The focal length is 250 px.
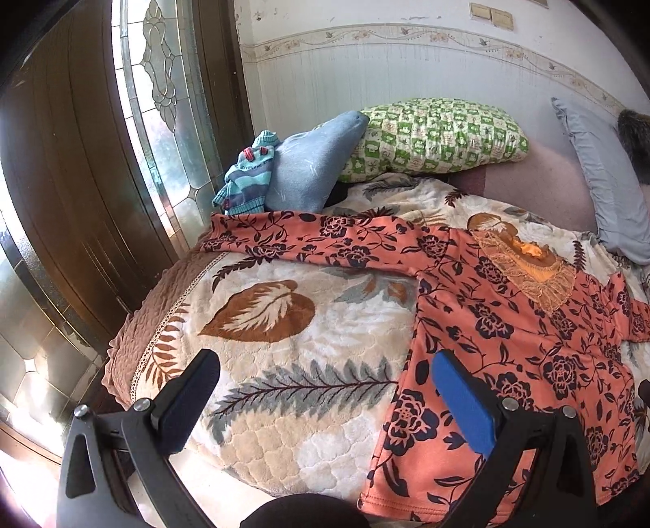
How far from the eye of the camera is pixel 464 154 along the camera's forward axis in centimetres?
49.9

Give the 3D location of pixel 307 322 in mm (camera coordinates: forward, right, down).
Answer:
(326, -22, 57)

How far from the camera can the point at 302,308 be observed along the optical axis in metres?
0.340

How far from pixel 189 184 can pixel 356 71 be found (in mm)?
794

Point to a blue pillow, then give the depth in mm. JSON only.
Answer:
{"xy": [313, 163], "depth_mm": 504}

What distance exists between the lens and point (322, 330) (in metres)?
0.316

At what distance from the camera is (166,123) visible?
602 millimetres

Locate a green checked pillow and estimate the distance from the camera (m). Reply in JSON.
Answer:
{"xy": [439, 134], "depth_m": 0.499}

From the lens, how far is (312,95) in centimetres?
86.8

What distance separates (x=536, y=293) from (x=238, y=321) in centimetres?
50.3

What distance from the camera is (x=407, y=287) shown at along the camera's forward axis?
1.192 ft

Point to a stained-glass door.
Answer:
(154,102)

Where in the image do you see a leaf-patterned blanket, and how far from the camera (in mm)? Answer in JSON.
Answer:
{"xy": [284, 345], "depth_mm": 303}

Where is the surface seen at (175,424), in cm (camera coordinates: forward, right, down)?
(6.4, -5.2, 5.1)

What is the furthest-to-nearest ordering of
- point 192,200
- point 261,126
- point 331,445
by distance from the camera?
point 261,126, point 192,200, point 331,445

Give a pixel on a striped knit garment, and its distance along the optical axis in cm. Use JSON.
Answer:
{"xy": [248, 179], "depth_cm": 48.5}

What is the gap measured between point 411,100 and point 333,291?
77.5cm

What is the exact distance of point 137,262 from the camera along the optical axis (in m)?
0.646

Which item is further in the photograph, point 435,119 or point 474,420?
point 435,119

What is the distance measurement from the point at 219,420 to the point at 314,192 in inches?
17.59

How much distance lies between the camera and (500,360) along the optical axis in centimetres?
24.8

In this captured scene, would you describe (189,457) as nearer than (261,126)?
Yes
